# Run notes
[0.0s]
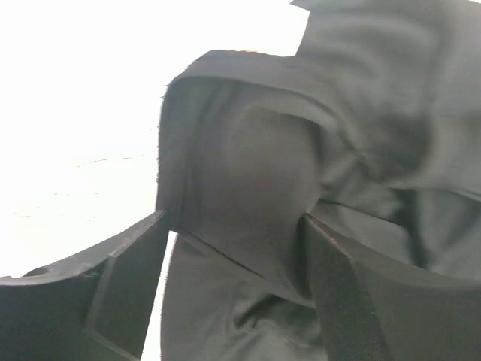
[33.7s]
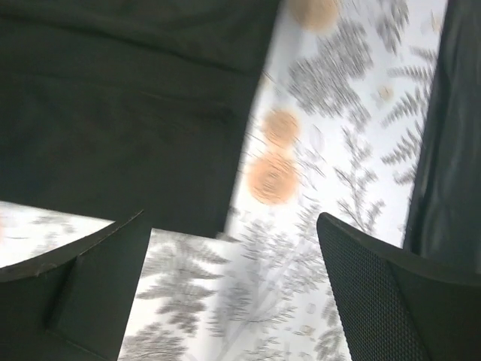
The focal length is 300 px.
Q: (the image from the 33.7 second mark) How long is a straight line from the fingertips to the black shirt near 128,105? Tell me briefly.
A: roughly 14.1 cm
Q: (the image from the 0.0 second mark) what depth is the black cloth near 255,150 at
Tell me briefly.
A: Estimated at 14.0 cm.
